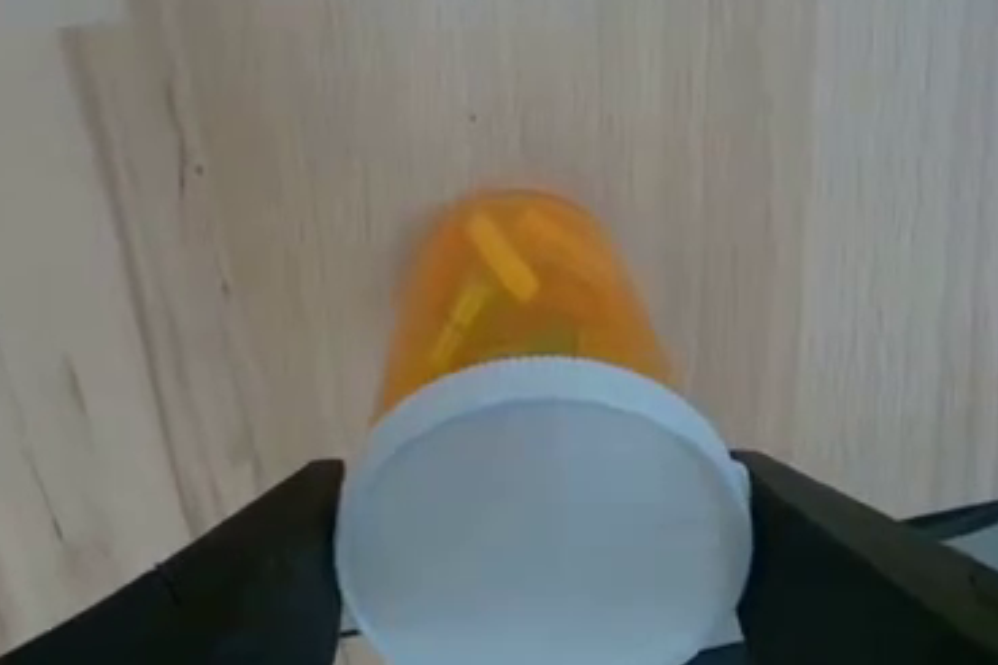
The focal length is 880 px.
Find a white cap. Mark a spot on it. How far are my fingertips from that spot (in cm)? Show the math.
Where the fingertips would meet: at (531, 493), depth ≈ 10.9 cm
White cap: at (542, 520), depth ≈ 9.0 cm
Ahead = object depth − fingertip depth = 9.0 − 10.9 = -1.9 cm
Right of the fingertips ≈ -0.1 cm
Down from the fingertips ≈ 0.0 cm
Total distance = √(ahead² + right² + down²) = √((-1.9)² + (-0.1)² + 0.0²) = 1.9 cm
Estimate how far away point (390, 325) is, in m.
0.154
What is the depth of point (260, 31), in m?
0.133
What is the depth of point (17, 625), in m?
0.332
